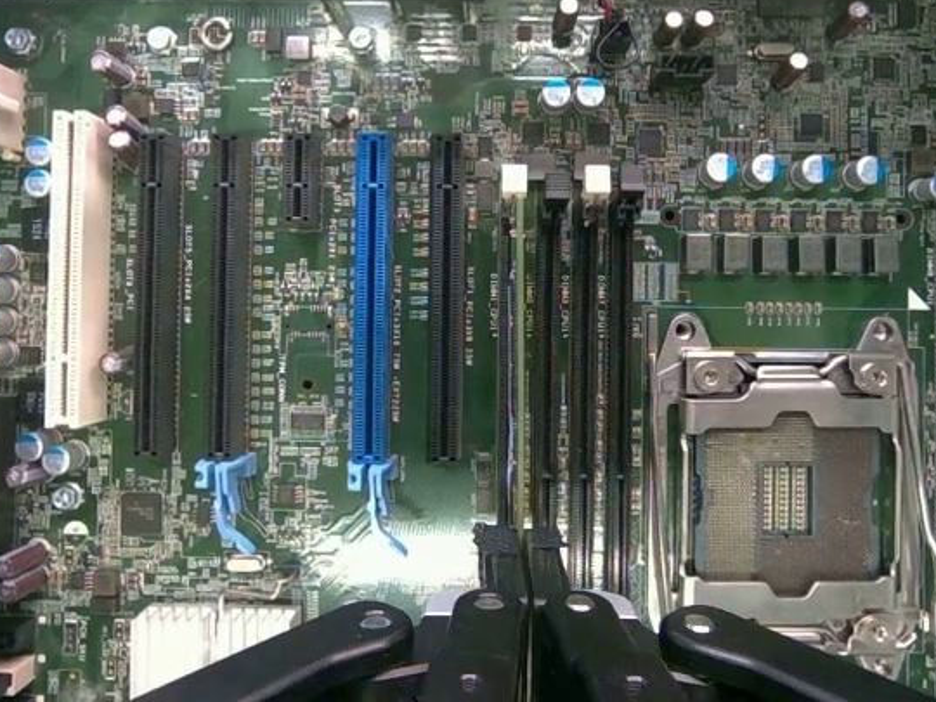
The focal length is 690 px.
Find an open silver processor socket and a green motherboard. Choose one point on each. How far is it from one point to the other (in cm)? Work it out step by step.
Open silver processor socket: pixel (791, 477), depth ~ 19.3 cm
Green motherboard: pixel (312, 78), depth ~ 20.1 cm
Difference across the image ~ 18.0 cm
Depth difference = 20.1 - 19.3 = 0.8 cm
Total distance = sqrt(difference across the image**2 + depth difference**2) = sqrt(18.0**2 + 0.8**2) = 18.0 cm
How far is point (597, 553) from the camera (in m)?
0.194
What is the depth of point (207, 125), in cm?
20.0
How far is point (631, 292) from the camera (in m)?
0.196
